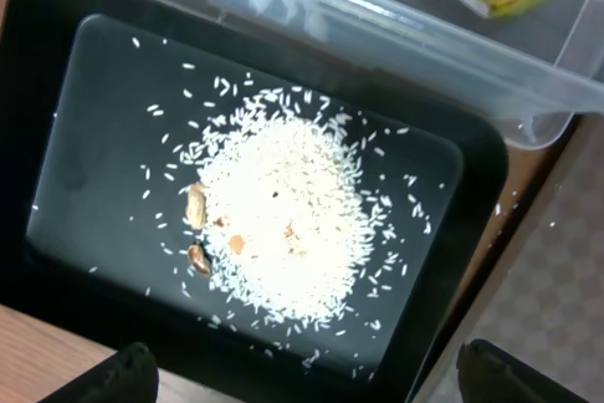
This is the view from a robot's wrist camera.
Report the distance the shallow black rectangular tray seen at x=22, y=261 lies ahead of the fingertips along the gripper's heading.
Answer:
The along-axis distance from the fingertips to the shallow black rectangular tray seen at x=22, y=261 works out to 6.2 inches.
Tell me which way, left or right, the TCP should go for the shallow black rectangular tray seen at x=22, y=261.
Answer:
For alignment with the shallow black rectangular tray seen at x=22, y=261, the direction of travel is left.
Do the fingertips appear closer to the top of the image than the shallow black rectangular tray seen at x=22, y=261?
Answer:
No.
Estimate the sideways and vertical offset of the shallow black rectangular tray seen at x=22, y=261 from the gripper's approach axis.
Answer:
The alignment correction needed for the shallow black rectangular tray seen at x=22, y=261 in the end effector's frame is 7.4 inches left and 2.8 inches down.
